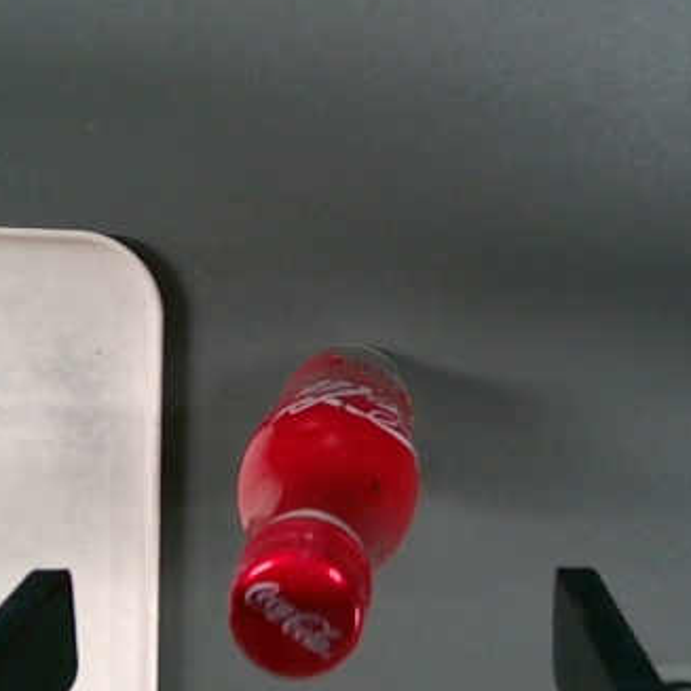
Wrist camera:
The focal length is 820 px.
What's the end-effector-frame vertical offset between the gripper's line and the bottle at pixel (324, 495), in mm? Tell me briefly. That's 3 mm up, gripper frame.
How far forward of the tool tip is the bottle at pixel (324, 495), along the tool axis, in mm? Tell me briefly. The bottle at pixel (324, 495): 39 mm.
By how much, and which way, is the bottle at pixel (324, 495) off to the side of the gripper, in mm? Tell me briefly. Around 2 mm right.
